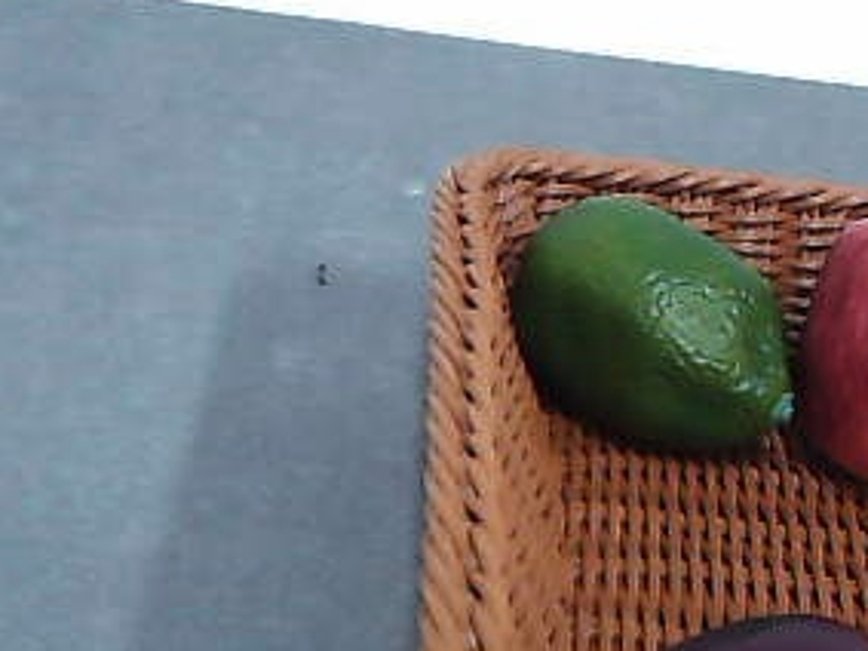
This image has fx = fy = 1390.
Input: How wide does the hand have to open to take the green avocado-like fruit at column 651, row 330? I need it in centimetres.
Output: Approximately 5.7 cm.
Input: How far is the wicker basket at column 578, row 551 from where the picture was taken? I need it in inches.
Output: It's roughly 13.3 in from the lens.
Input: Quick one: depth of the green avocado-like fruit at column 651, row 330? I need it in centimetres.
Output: The camera is 35.1 cm from the green avocado-like fruit at column 651, row 330.
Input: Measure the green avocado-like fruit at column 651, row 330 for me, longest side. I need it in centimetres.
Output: I'd put the green avocado-like fruit at column 651, row 330 at 8.0 cm.
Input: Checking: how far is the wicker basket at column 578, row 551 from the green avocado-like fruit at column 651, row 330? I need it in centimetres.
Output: Approximately 6.0 cm.
